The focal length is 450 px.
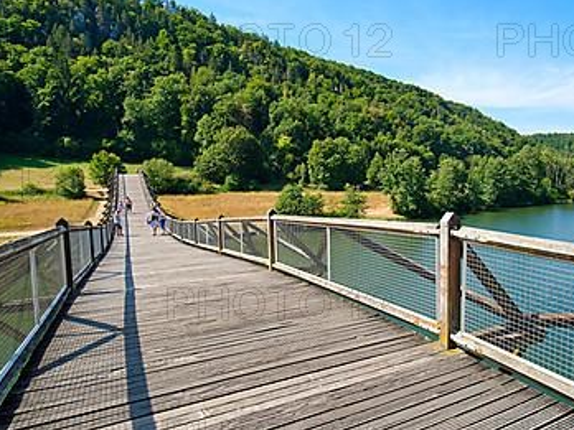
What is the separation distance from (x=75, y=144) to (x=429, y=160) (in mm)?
56286

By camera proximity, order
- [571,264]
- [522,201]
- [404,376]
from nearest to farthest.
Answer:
[571,264] < [404,376] < [522,201]

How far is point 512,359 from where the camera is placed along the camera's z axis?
2837 millimetres

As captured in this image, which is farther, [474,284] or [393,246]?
[393,246]

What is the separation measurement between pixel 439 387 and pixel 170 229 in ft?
71.2

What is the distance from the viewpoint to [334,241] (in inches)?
216

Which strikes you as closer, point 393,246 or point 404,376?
point 404,376

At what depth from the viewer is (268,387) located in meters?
2.91

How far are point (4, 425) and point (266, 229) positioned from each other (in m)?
5.19

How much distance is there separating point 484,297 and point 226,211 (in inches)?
1571

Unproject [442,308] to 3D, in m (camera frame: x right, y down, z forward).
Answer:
(1.20, 0.72, 3.37)

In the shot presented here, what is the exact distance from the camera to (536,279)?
3.25 metres

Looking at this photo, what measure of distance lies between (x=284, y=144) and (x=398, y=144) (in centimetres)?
1900

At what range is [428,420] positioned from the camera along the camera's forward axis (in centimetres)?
240

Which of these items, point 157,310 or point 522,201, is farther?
point 522,201

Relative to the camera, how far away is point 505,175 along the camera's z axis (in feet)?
189

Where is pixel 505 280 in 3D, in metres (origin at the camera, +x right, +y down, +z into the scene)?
(1.76, 0.53, 3.49)

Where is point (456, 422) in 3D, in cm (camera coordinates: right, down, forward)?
(92, 112, 237)

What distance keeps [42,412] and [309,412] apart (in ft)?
5.05

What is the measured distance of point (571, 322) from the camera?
304 cm

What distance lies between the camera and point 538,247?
262 cm

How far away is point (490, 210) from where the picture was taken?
185 ft

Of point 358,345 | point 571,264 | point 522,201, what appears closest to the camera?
point 571,264
